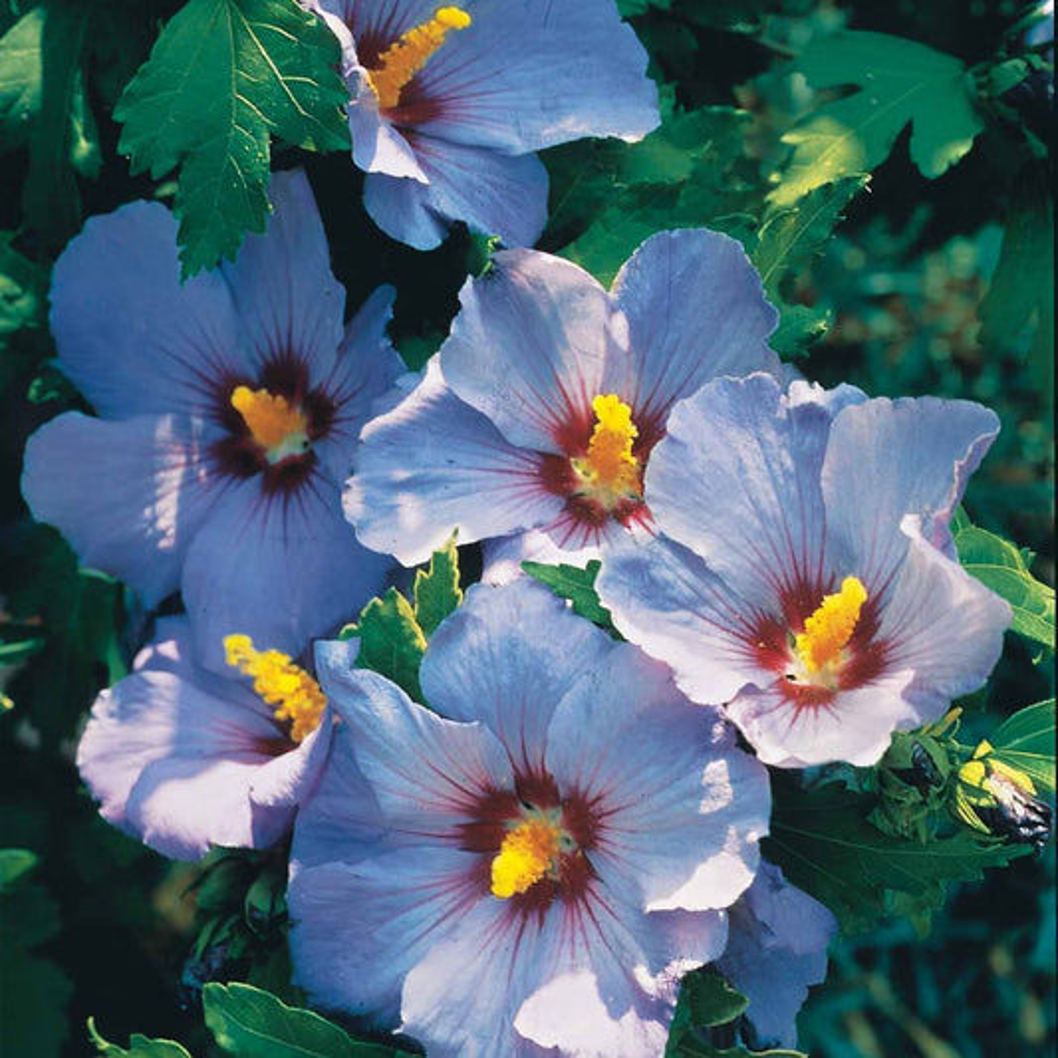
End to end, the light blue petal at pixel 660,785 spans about 5.1 centimeters.
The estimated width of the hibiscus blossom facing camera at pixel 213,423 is 9.4 centimeters.
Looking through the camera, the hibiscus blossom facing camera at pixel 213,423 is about 48.8 centimeters away.
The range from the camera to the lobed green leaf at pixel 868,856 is 42.2 centimeters.
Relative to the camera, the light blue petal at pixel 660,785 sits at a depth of 40.5 centimeters.
